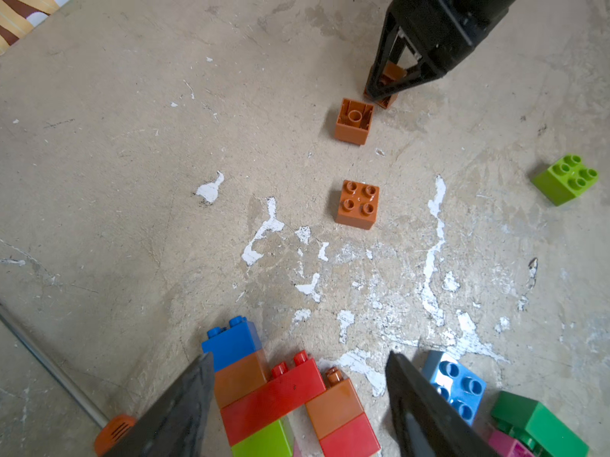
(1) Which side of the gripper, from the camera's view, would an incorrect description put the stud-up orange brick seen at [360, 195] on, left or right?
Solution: left
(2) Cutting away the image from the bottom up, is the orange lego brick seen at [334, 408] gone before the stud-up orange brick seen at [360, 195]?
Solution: yes
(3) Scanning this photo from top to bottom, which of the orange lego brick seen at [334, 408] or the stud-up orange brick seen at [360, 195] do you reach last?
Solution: the orange lego brick
